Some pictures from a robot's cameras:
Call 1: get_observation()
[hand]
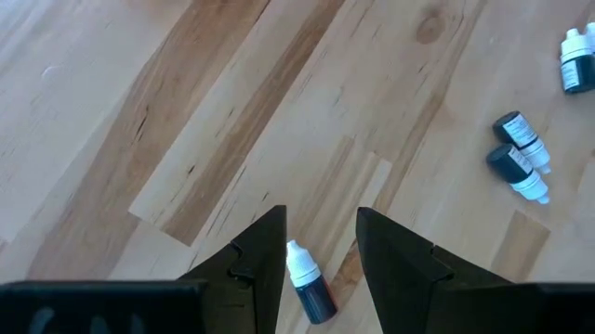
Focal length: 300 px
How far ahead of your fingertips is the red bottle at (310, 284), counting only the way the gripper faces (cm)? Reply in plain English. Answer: Measured along the approach axis, the fingertips are short of the red bottle at (310, 284) by 4.6 cm.
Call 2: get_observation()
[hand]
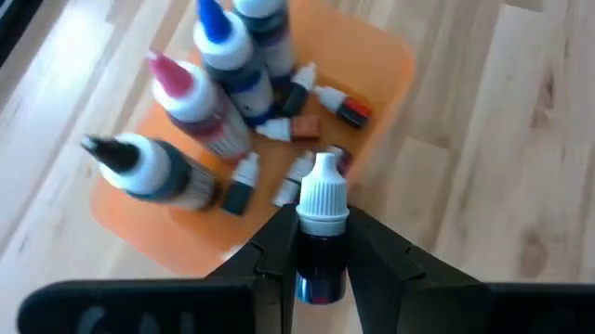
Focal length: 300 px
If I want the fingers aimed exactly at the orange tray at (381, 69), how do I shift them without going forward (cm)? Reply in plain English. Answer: The gripper is lined up with the orange tray at (381, 69) once it moves 5.8 cm to the right and 4.9 cm up.
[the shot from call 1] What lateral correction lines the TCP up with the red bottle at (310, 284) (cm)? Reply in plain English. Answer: Measured sideways from the fingers, the position of the red bottle at (310, 284) is 0.4 cm to the left.
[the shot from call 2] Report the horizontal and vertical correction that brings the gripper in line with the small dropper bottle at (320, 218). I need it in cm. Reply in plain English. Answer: Getting the TCP in line with the small dropper bottle at (320, 218) takes 0.4 cm to the left and 1.1 cm up.
